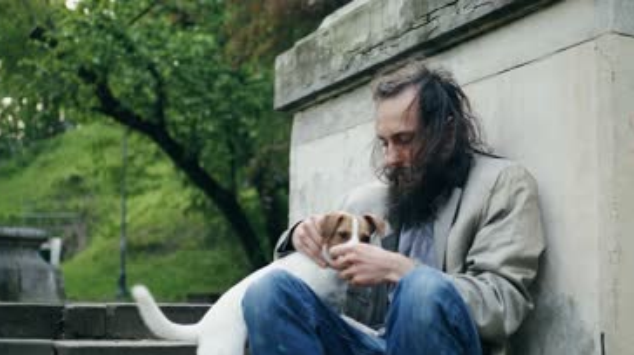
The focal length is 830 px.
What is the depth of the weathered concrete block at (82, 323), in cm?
498.4
